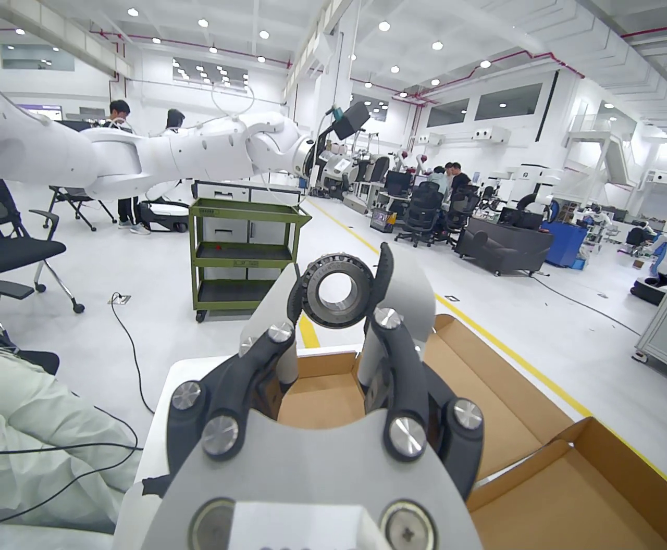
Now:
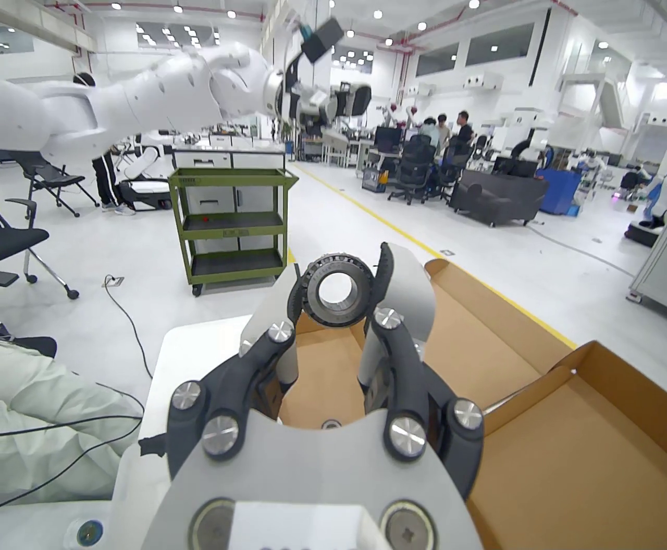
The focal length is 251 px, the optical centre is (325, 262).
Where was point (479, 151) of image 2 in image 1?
[486, 201]
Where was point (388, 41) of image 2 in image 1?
[403, 94]
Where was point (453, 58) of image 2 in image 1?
[463, 112]
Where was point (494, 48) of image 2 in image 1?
[502, 105]
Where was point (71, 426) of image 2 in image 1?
[65, 449]
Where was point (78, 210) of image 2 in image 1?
[95, 225]
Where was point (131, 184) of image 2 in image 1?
[150, 205]
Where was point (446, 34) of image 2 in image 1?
[457, 90]
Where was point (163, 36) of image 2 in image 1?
[196, 72]
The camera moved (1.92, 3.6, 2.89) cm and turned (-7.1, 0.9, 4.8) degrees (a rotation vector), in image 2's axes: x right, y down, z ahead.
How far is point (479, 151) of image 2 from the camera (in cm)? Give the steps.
Same point in image 1: (486, 201)
Lens distortion: too large to triangulate
Depth ≈ 336.0 cm
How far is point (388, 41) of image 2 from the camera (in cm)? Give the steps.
Same point in image 1: (403, 94)
Lens distortion: too large to triangulate
Depth ≈ 569.5 cm
